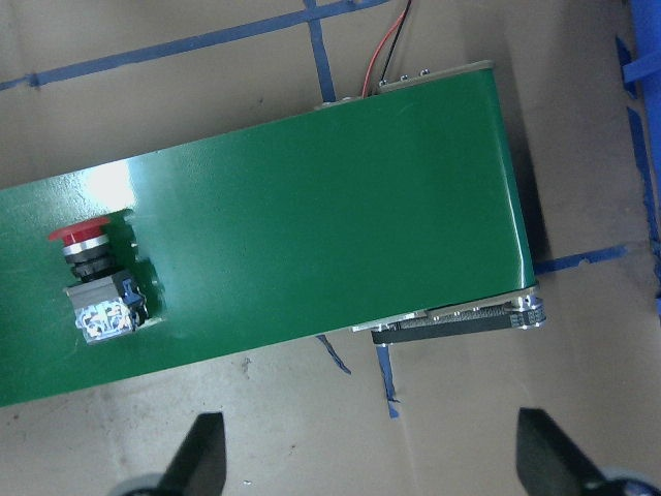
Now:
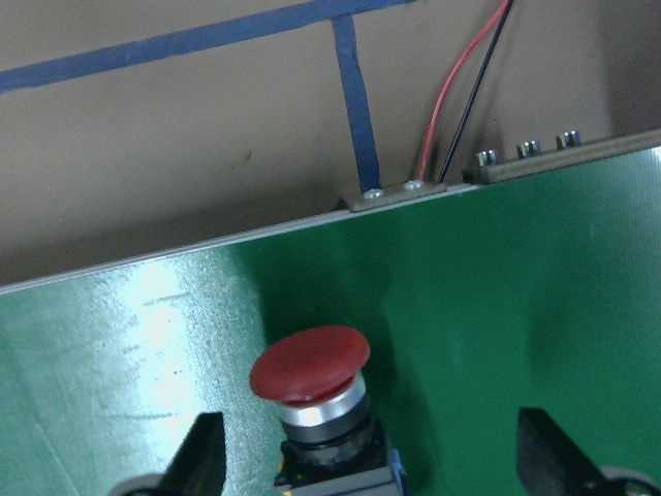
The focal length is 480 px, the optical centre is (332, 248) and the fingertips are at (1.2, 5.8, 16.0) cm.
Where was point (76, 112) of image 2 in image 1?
[161, 76]
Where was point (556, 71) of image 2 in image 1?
[437, 48]
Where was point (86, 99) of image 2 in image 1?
[167, 69]
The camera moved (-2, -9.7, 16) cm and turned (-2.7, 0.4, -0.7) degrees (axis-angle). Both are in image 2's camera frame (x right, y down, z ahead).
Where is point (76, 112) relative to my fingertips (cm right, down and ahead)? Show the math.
In image 1: (161, 76)
Lens distortion: small
Without the rotation = (161, 76) rotated by (2.7, -0.4, 0.7) degrees = (156, 47)
Shift in x = 156 − 76 = 80 px
Pixels from centre = 156 − 332 = -176 px
Depth = (focal length × move right − pixels from centre × move ahead) / shift = (480 × (-2) − (-176) × 16) / 80 = (-960 − (-2816)) / 80 = 1856 / 80 = 23.2 cm
Right of the camera = (x − centre x) × depth / focal length = (76 − 332) × 23.2 / 480 = -12.4 cm
Down from the camera = (y − centre y) × depth / focal length = (112 − 248) × 23.2 / 480 = -6.6 cm
From the fingertips = (right, down, depth) − fingertips = (-12.4, -6.6, 23.2) − (1.2, 5.8, 16.0) = (-13.6, -12.4, 7.2) cm
Between the fingers? no
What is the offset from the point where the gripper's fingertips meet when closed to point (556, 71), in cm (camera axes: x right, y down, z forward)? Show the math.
In image 1: (437, 48)
Lens distortion: small
Without the rotation = (437, 48) rotated by (2.7, -0.4, 0.7) degrees = (438, 23)
Shift in x = 438 − 556 = -118 px
Pixels from centre = 438 − 332 = 106 px
Depth = (focal length × move right − pixels from centre × move ahead) / shift = (480 × (-2) − 106 × 16) / (-118) = (-960 − 1696) / (-118) = -2656 / (-118) = 22.5 cm
Right of the camera = (x − centre x) × depth / focal length = (556 − 332) × 22.5 / 480 = 10.5 cm
Down from the camera = (y − centre y) × depth / focal length = (71 − 248) × 22.5 / 480 = -8.3 cm
From the fingertips = (right, down, depth) − fingertips = (10.5, -8.3, 22.5) − (1.2, 5.8, 16.0) = (9.3, -14.1, 6.5) cm
Between the fingers? no
